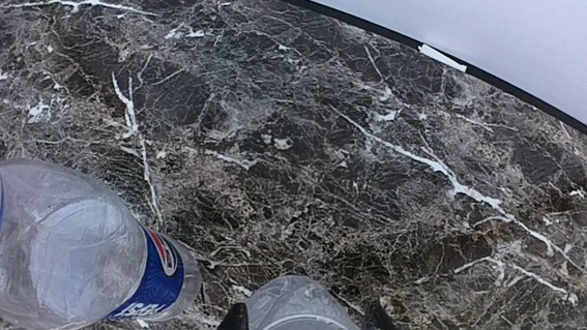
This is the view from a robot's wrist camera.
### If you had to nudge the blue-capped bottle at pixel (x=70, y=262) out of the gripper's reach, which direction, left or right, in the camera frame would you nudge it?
Left

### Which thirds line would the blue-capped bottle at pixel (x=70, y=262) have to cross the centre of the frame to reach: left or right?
Right

